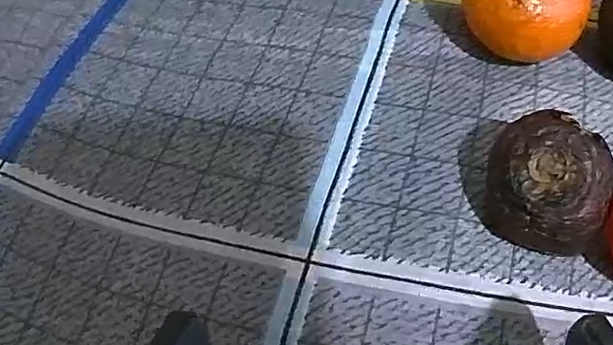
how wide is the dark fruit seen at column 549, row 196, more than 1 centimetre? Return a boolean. True
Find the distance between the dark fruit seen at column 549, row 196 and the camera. Approx. 5.4 inches
